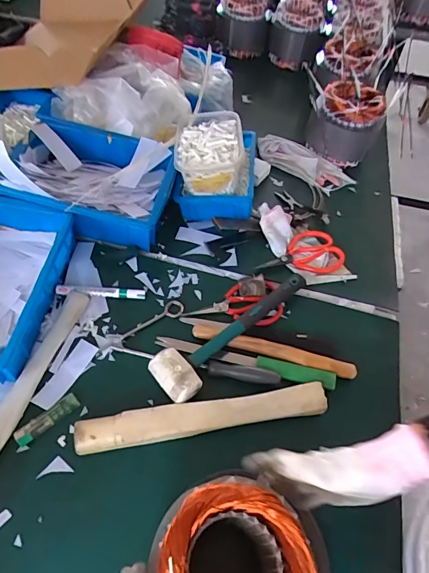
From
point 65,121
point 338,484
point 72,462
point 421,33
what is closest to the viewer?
point 338,484

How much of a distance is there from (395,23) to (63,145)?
38.57 inches

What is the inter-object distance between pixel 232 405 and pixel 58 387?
0.244m

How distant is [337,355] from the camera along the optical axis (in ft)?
2.135

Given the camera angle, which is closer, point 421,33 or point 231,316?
point 231,316

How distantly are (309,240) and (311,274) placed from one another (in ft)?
0.252

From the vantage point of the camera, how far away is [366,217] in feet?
2.708

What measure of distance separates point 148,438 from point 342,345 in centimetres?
33.7

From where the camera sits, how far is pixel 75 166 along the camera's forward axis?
0.742 metres

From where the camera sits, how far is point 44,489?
49.7cm

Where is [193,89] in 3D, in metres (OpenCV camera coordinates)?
(-0.042, -0.386, 0.799)

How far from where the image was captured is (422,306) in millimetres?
1594

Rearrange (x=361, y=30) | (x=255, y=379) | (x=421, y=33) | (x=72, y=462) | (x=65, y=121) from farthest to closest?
(x=421, y=33) > (x=361, y=30) > (x=65, y=121) > (x=255, y=379) > (x=72, y=462)

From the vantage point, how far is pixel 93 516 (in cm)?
48.9

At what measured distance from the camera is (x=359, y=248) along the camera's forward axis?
81.8 cm

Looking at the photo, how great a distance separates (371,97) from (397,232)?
1.500ft

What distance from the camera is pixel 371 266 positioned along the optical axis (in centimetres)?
82.4

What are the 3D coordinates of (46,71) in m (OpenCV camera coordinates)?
(-0.292, -0.373, 0.706)

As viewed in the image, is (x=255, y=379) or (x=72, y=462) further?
(x=255, y=379)

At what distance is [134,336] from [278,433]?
0.253m

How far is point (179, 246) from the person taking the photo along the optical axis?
2.371 feet

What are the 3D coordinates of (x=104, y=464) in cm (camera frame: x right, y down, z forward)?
(-13.9, 22.5, 51.5)
